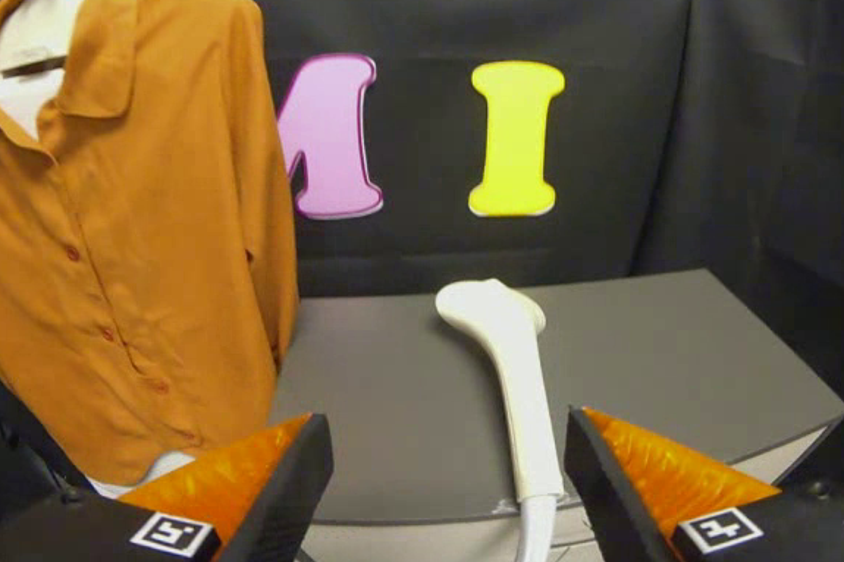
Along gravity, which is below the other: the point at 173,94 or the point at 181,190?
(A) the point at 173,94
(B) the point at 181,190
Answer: B
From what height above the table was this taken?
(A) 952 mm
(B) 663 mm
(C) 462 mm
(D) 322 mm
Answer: D
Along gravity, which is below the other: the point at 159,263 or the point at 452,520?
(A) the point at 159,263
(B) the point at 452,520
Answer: B
